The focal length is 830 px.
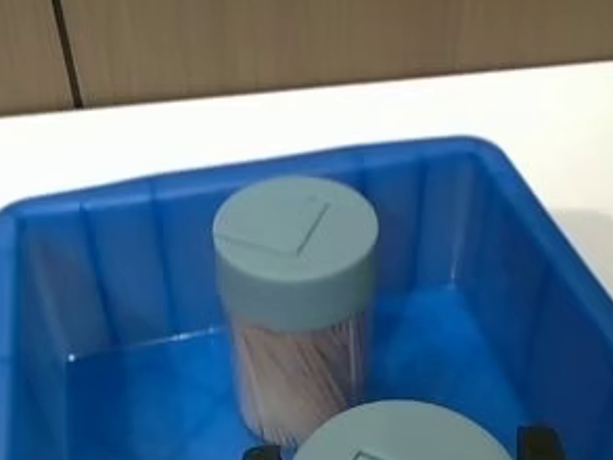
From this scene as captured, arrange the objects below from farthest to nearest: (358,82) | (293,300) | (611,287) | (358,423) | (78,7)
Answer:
(358,82), (78,7), (611,287), (293,300), (358,423)

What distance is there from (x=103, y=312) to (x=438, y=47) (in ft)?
0.893

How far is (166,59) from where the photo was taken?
0.451 m

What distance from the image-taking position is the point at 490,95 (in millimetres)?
474

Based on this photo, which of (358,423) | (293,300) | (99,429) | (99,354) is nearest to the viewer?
(358,423)

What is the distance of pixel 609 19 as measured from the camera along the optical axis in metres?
0.490

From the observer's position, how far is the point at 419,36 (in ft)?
1.547

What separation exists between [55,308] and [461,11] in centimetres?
29.3

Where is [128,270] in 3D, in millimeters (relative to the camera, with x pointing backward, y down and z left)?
(-289, 14, 61)

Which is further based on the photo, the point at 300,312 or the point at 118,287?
the point at 118,287

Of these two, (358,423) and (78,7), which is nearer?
(358,423)

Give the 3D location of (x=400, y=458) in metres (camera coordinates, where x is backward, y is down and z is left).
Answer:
(-0.173, 0.048, -0.020)

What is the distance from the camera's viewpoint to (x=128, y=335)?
1.007 feet

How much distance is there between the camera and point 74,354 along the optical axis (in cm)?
30.3

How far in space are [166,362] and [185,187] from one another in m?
0.069

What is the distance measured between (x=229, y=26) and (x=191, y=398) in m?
0.227

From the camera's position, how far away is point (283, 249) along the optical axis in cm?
23.1

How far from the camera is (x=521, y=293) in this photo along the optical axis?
0.277 metres

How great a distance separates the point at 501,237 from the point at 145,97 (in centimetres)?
24.8

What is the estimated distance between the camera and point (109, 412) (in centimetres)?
28.8

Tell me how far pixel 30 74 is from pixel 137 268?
0.199 m

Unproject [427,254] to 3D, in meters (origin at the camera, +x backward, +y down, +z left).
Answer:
(-0.325, 0.009, -0.048)

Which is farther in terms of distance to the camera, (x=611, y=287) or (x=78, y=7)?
(x=78, y=7)
